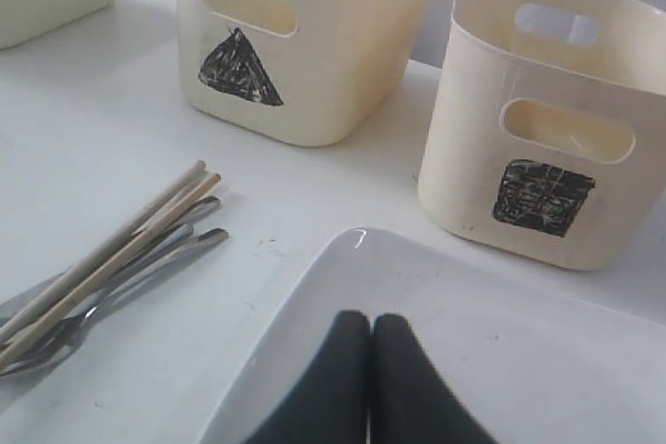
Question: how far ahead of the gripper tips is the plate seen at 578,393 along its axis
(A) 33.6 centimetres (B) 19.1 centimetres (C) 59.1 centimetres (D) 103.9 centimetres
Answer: B

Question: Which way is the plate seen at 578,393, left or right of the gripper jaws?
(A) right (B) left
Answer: A

